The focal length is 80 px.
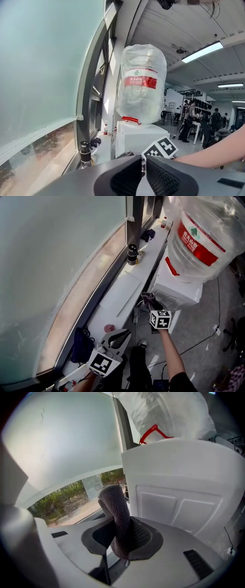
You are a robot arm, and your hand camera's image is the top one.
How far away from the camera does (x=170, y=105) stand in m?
3.642

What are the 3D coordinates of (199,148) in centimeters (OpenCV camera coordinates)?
(220.3, 141.6, 137.8)

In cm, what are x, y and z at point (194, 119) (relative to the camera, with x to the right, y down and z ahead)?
(231.6, 62.7, 195.4)

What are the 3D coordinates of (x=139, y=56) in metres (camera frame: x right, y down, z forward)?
(0.079, -0.226, 0.426)

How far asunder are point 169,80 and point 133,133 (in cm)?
414.4

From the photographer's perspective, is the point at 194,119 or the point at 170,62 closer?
the point at 194,119

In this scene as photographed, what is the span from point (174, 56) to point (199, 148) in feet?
10.071

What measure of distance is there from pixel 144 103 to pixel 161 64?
254mm

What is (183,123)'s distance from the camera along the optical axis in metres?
2.099

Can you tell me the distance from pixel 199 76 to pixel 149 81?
3.942 m

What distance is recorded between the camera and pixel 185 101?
3.015 m

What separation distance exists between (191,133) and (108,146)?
11.879 ft

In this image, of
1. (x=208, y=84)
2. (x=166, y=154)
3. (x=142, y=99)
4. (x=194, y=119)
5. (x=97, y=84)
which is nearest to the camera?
(x=166, y=154)

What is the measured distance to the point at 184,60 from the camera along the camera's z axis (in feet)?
6.031

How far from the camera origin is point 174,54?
7.271 ft

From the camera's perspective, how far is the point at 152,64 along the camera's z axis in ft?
1.341

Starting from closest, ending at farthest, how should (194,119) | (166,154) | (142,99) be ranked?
(166,154)
(142,99)
(194,119)

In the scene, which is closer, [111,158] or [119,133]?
[119,133]

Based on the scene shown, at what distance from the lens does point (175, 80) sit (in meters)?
3.484

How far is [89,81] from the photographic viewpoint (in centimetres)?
83.2

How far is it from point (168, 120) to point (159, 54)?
3920 mm

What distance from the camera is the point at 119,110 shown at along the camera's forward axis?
1.628 feet

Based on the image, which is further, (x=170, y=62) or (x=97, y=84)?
(x=170, y=62)
